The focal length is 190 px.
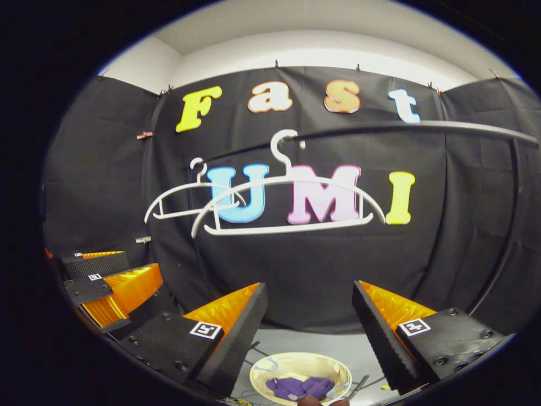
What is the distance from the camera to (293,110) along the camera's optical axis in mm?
796

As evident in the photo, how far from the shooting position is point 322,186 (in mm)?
814

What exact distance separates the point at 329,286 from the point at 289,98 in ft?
3.88

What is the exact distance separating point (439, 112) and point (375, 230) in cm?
100.2

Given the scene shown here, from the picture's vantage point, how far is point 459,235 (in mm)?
564

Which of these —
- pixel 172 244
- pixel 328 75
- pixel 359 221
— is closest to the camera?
pixel 359 221

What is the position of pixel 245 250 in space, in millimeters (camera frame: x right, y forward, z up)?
(-140, 920, -282)

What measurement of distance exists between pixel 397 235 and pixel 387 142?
22.44 inches

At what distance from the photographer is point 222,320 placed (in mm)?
83

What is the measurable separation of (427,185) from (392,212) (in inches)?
11.60

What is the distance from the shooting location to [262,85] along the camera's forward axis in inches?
31.64

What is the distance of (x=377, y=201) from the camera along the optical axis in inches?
30.40

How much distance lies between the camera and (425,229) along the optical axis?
0.73 metres

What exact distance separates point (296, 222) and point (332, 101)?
737 millimetres

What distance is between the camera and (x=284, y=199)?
857 mm

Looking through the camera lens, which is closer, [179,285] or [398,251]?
[398,251]

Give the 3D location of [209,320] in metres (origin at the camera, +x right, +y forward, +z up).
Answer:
(-0.041, 0.082, -0.077)

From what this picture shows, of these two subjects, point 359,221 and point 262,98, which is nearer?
point 359,221

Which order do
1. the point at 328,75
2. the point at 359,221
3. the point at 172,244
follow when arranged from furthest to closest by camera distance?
1. the point at 172,244
2. the point at 328,75
3. the point at 359,221

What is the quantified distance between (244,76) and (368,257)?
1.37m

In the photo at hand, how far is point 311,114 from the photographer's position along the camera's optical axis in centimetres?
78.2

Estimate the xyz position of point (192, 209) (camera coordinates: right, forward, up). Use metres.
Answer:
(-0.432, 0.923, -0.037)
